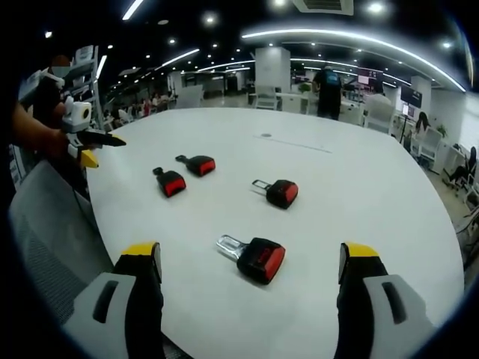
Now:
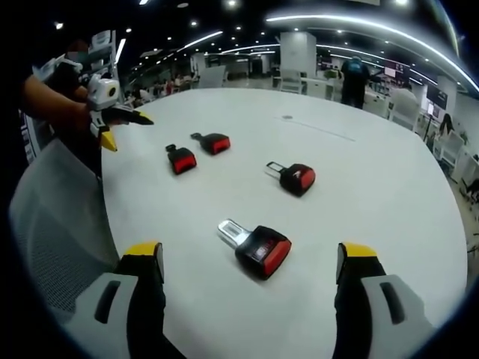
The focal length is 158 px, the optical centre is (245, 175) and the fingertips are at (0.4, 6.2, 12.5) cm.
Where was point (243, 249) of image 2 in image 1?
[244, 259]
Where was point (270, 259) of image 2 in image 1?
[269, 265]
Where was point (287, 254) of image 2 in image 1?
[282, 260]
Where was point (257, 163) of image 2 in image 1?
[243, 182]
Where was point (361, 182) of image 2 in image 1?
[341, 191]
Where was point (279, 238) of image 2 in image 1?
[274, 247]
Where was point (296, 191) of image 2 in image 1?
[282, 204]
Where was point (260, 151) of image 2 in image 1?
[244, 170]
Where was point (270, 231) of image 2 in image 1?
[265, 241]
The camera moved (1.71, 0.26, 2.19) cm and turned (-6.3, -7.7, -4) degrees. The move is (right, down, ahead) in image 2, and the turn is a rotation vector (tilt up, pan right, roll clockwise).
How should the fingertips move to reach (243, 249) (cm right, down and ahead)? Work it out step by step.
Same point in image 1: (244, 259)
Lens distortion: too large to triangulate
Depth by eye ~ 15.2 cm
Right of the camera ~ -0.1 cm
Down from the camera ~ 7.7 cm
From the fingertips = (right, down, depth) - fingertips = (-0.1, 7.7, 15.2) - (0.4, 6.2, 12.5) = (-0.5, 1.5, 2.7) cm
Is that point where the fingertips would close? no
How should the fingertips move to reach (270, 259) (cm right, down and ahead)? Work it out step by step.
Same point in image 1: (269, 265)
Lens distortion: large, but it has little effect on this depth
With the camera's turn undone = (269, 265) rotated by (6.3, 7.7, 4) degrees = (284, 247)
Parallax in x = 284 - 270 = 14 px
Pixels from centre = 284 - 245 = 39 px
Depth = (focal length * move right - pixels from centre * move ahead) / parallax = (158 * 1.71 - 39 * 2.19) / 14 = (270.18 - 85.41) / 14 = 184.77 / 14 = 13.2 cm
Right of the camera ~ 2.4 cm
Down from the camera ~ 7.9 cm
From the fingertips = (right, down, depth) - fingertips = (2.4, 7.9, 13.2) - (0.4, 6.2, 12.5) = (2.0, 1.7, 0.7) cm
Is that point where the fingertips would close? maybe
